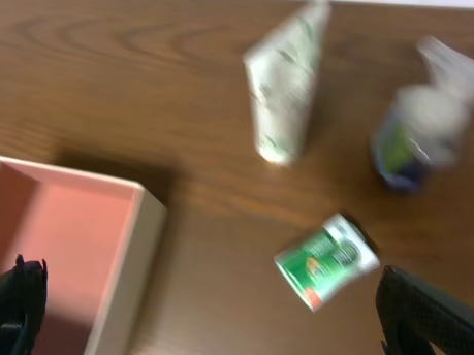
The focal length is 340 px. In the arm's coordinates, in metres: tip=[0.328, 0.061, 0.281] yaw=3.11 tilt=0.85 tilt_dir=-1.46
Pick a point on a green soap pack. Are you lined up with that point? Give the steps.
Green soap pack: pixel (320, 265)
Going straight down, the gripper lands at: (254, 308)
Error right in the image ≈ 0.069 m
Error up in the image ≈ 0.040 m
Image right, in the arm's axes = (cos(yaw), sin(yaw)) = (cos(3.11), sin(3.11)) = (-1.000, 0.032)
Image up, in the arm's axes = (-sin(yaw), cos(yaw)) = (-0.032, -1.000)
Move = error right · image right + error up · image up = 0.069 · (-1.000, 0.032) + 0.040 · (-0.032, -1.000) = (-0.070, -0.038) m
Target = tip + move = (0.328, 0.061) + (-0.070, -0.038) = (0.258, 0.023) m
Distance to move = √((-0.070)² + (-0.038)²) = 0.080 m
Lined up (within 0.02 m)? 0.080 ≥ 0.02, so no
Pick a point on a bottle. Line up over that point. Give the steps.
Bottle: pixel (416, 141)
Going straight down, the gripper lands at: (254, 308)
Error right in the image ≈ 0.154 m
Error up in the image ≈ 0.137 m
Image right, in the arm's axes = (cos(yaw), sin(yaw)) = (cos(3.11), sin(3.11)) = (-1.000, 0.032)
Image up, in the arm's axes = (-sin(yaw), cos(yaw)) = (-0.032, -1.000)
Move = error right · image right + error up · image up = 0.154 · (-1.000, 0.032) + 0.137 · (-0.032, -1.000) = (-0.158, -0.132) m
Target = tip + move = (0.328, 0.061) + (-0.158, -0.132) = (0.170, -0.071) m
Distance to move = √((-0.158)² + (-0.132)²) = 0.206 m
Lined up before moving (within 0.02 m)? 0.206 ≥ 0.02, so no
